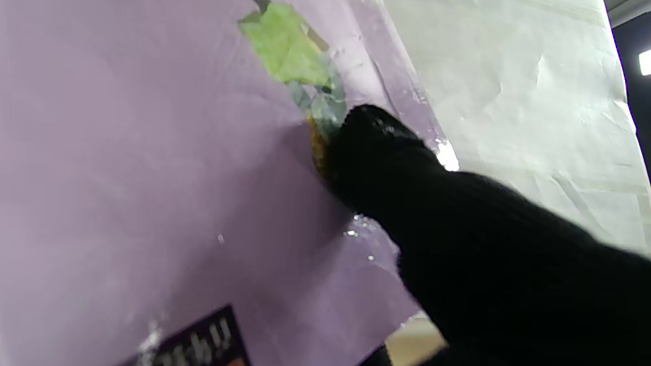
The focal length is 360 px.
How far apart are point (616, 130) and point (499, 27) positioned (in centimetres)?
33.2

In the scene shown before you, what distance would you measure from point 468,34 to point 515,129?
18.8 cm

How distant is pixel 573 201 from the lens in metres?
0.726

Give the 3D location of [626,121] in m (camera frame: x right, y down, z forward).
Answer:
(0.602, -0.127, 0.796)

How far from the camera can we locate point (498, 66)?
0.674 m

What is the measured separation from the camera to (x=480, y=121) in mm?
654

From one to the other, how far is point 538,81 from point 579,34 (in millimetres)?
154

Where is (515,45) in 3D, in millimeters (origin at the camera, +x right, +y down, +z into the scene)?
(343, -252, 693)

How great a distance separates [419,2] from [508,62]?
19.3cm

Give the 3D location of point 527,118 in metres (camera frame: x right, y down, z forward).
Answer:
(0.360, -0.118, 0.694)

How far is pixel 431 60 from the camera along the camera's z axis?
0.625 meters

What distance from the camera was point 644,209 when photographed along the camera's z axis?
791 mm

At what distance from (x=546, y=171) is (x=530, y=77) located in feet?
0.569

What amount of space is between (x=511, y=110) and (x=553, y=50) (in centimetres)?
16.5

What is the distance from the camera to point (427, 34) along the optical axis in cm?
63.6

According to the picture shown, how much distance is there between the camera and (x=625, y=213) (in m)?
0.771

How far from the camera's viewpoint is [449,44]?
644 millimetres

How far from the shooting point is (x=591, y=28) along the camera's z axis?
0.768 meters
